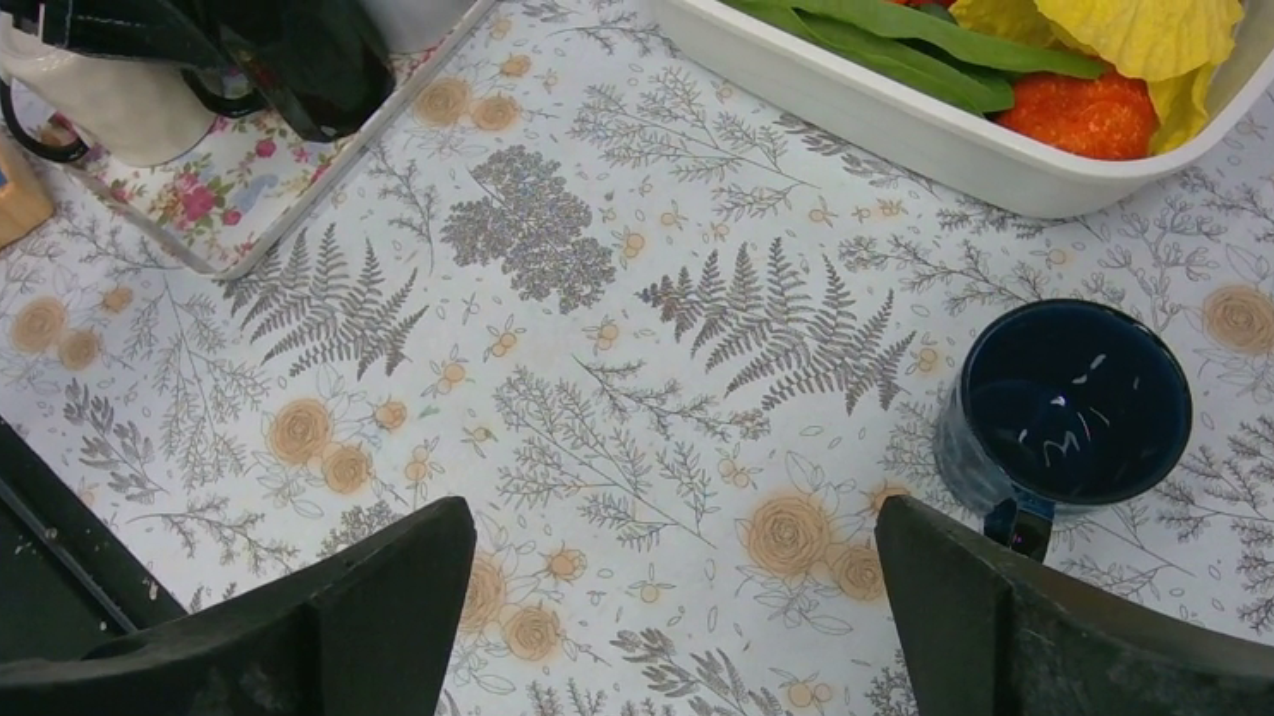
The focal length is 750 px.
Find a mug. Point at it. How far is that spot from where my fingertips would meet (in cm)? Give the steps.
Where the fingertips would meet: pixel (674, 512), depth ~ 14.9 cm
Mug: pixel (1063, 428), depth ~ 37.7 cm
Forward = object depth - fingertip depth = 37.7 - 14.9 = 22.8 cm
Right of the fingertips ~ 19.7 cm
Down from the fingertips ~ -1.4 cm
Total distance = sqrt(forward**2 + right**2 + down**2) = sqrt(22.8**2 + 19.7**2 + (-1.4)**2) = 30.2 cm
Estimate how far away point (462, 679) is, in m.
0.383
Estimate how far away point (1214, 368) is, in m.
0.381
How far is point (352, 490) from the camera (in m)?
0.422
